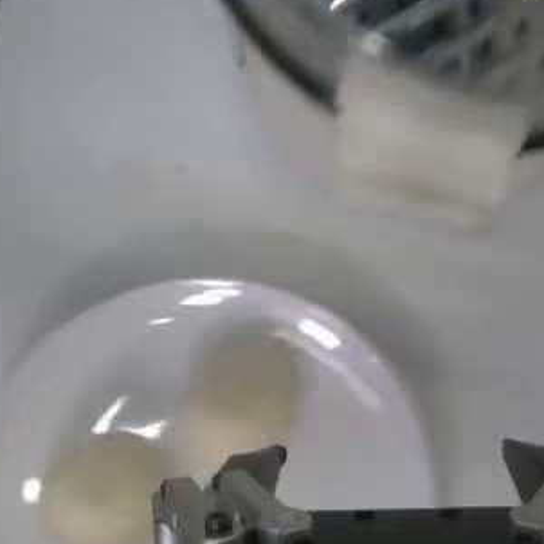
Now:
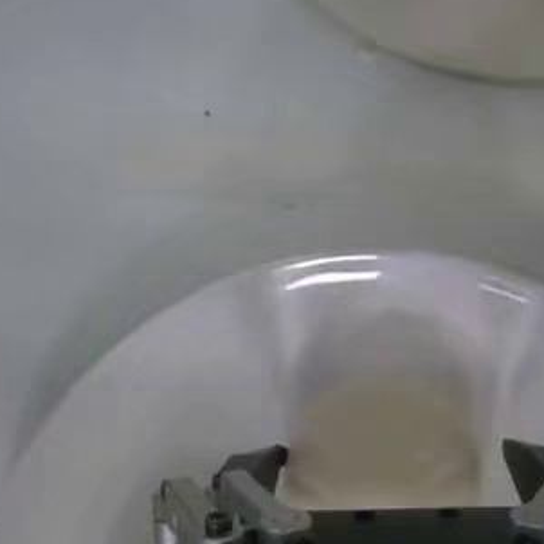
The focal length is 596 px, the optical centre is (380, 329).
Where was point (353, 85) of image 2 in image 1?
[279, 174]
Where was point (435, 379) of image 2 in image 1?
[281, 366]
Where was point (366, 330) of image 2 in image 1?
[247, 329]
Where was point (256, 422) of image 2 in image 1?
[169, 367]
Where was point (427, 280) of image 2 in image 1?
[288, 309]
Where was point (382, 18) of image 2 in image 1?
[307, 136]
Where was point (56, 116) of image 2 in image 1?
[84, 145]
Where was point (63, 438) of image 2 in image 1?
[52, 351]
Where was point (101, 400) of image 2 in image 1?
[79, 334]
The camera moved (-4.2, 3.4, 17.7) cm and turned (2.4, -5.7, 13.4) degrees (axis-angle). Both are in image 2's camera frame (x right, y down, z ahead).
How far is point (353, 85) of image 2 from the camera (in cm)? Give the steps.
Same point in image 1: (279, 174)
Lens distortion: small
Without the rotation = (279, 174) rotated by (-2.4, 5.7, -13.4) degrees = (310, 222)
Shift in y = 222 − 85 = 137 px
Pixels from centre = 222 − 329 = -107 px
Depth = (focal length × move down − pixels from centre × move ahead) ÷ shift = (596 × 3.4 − (-107) × 17.7) ÷ 137 = (2026.4 − (-1893.9)) ÷ 137 = 3920.3 ÷ 137 = 28.6 cm
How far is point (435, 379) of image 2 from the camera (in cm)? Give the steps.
Same point in image 1: (281, 366)
Lens distortion: small
Without the rotation = (281, 366) rotated by (-2.4, 5.7, -13.4) degrees = (354, 405)
Shift in x = 354 − 435 = -81 px
Pixels from centre = 354 − 380 = -26 px
Depth = (focal length × move right − pixels from centre × move ahead) ÷ shift = (596 × (-4.2) − (-26) × 17.7) ÷ (-81) = (-2503.2 − (-460.2)) ÷ (-81) = -2043 ÷ (-81) = 25.2 cm
